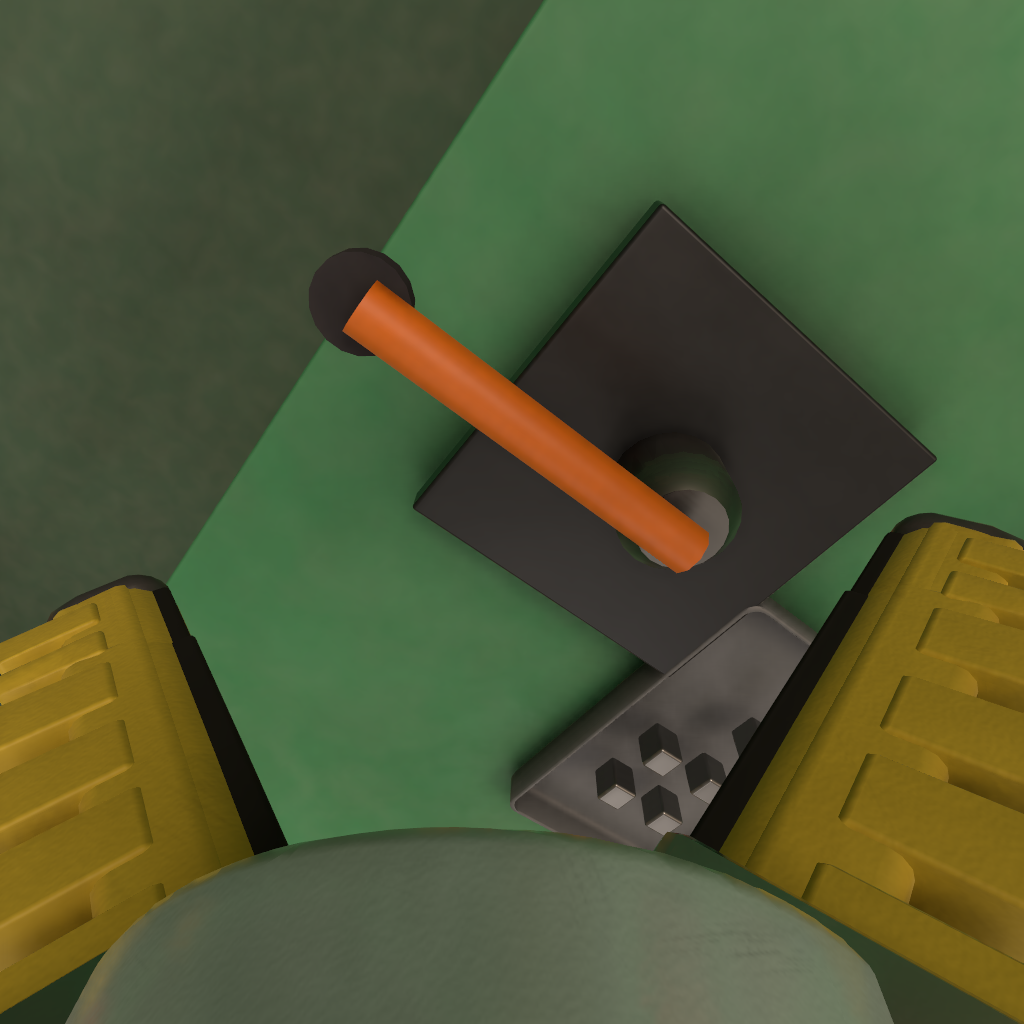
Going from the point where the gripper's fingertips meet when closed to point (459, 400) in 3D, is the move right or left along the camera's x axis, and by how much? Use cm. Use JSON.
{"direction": "left", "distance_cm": 2.0}

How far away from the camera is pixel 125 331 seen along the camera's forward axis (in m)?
1.197

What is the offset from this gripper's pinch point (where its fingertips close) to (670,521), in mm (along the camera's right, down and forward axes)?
(61, -15, 151)

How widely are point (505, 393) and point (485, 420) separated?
0.012m

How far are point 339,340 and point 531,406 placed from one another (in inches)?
2.85

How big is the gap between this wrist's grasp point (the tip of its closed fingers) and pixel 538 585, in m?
0.250

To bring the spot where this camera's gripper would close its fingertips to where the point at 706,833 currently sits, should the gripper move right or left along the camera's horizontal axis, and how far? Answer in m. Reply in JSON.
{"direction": "right", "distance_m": 0.017}

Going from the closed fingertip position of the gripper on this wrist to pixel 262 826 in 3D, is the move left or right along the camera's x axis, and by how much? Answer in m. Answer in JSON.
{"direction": "left", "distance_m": 0.027}

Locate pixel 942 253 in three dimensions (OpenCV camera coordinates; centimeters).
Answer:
(18.8, -11.3, 30.0)

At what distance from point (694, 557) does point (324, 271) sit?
0.173m

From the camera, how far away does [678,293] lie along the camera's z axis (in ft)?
0.947

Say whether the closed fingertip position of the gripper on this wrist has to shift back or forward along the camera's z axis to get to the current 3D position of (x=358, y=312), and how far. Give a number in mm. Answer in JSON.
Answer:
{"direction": "forward", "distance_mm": 112}

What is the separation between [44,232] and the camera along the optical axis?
1.119m

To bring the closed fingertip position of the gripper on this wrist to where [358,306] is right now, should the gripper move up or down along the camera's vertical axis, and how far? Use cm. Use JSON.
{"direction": "up", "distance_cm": 8.7}

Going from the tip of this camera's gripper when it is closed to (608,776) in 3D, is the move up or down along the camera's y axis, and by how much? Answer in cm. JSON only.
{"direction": "down", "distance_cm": 14.6}

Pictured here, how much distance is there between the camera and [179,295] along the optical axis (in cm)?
116.3

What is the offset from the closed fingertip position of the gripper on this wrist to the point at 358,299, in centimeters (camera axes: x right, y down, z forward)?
(-5.4, -9.2, 12.0)

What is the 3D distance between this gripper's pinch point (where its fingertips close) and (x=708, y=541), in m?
0.177

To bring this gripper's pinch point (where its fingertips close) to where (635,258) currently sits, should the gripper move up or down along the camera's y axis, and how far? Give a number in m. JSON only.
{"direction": "up", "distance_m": 0.123}

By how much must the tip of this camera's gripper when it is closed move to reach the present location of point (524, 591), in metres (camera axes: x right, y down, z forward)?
(0.006, 0.028, 0.281)
